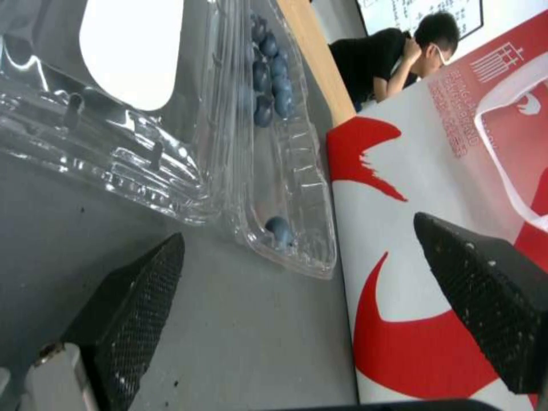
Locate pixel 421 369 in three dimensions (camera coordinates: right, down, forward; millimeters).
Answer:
(129, 105, 240)

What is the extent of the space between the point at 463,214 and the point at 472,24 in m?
3.000

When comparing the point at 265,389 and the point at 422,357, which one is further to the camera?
the point at 422,357

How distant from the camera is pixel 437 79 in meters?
0.334

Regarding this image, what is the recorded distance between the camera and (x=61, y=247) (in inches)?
3.47

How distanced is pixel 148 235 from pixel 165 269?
0.023 meters

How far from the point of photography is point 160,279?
95mm

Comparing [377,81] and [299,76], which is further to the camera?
[377,81]

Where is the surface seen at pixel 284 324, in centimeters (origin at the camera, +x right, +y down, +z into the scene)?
(0.7, 5.8, 18.5)

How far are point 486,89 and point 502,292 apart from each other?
11.49 inches

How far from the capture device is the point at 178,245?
0.113m

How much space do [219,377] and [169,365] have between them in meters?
0.028

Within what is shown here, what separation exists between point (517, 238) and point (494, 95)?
0.092m

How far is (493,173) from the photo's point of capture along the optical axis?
0.817 feet

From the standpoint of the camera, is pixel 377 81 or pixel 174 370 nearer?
pixel 174 370

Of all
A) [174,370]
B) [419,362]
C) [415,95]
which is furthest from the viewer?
[415,95]

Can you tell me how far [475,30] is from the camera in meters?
2.491

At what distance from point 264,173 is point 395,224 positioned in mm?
157

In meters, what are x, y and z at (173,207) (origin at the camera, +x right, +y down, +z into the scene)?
(-0.047, 0.000, 0.131)

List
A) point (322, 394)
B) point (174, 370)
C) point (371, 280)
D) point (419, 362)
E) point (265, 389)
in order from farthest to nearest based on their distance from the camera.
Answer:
point (371, 280)
point (419, 362)
point (322, 394)
point (265, 389)
point (174, 370)

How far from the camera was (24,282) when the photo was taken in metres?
0.079

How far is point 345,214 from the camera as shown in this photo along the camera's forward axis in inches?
13.44

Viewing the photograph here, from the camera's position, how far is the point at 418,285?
26.0 cm
